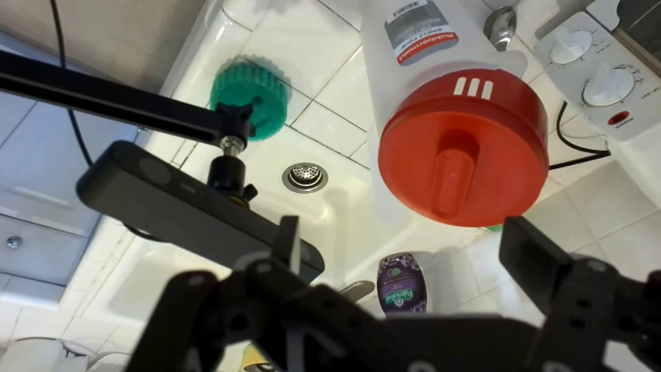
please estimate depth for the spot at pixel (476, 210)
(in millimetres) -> Estimated at 294 millimetres.
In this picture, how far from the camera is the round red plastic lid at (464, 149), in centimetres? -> 25.3 centimetres from the camera.
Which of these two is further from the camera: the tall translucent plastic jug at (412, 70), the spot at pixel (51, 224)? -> That would be the spot at pixel (51, 224).
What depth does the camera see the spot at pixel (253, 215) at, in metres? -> Maybe 0.265 metres.
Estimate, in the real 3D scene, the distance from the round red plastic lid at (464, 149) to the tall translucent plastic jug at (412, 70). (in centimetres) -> Roughly 7.9 centimetres.
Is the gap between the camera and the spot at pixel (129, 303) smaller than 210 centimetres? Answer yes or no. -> yes
